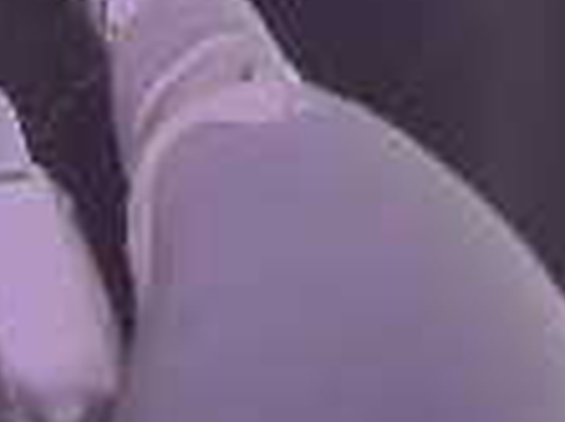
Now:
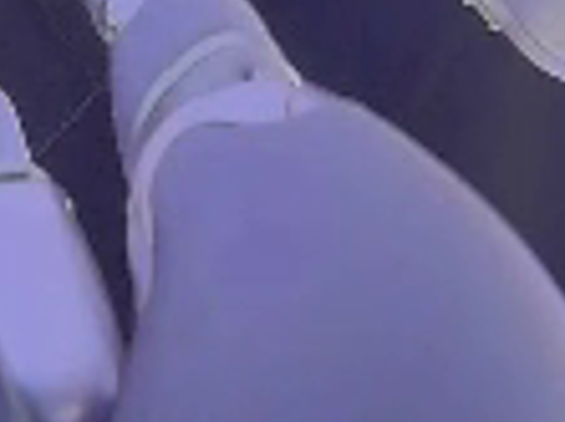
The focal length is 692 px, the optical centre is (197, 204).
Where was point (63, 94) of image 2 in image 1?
[52, 82]
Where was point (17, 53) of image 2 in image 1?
[6, 42]
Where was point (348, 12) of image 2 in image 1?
[336, 3]
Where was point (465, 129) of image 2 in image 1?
[453, 120]
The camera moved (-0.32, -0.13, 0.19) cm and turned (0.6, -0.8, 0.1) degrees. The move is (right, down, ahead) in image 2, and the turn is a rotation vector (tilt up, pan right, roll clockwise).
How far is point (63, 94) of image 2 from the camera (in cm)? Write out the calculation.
In image 1: (52, 82)
Lens distortion: too large to triangulate
Depth ≈ 101.1 cm
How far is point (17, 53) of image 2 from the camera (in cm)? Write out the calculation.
In image 1: (6, 42)
Lens distortion: too large to triangulate
Depth ≈ 97.7 cm
